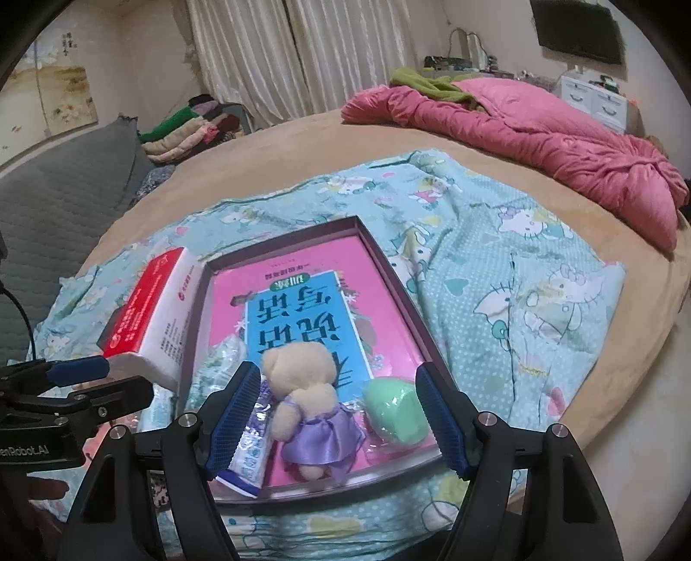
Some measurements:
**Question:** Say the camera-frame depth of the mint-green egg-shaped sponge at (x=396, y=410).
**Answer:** 15.4 cm.

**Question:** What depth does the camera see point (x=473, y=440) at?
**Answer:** 6.5 cm.

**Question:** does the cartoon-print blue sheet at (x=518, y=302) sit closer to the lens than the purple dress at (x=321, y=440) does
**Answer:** No.

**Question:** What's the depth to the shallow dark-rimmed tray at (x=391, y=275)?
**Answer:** 26.8 cm.

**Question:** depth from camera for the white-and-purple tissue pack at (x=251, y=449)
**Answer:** 15.6 cm.

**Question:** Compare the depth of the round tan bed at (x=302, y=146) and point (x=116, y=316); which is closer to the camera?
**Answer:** Point (x=116, y=316).

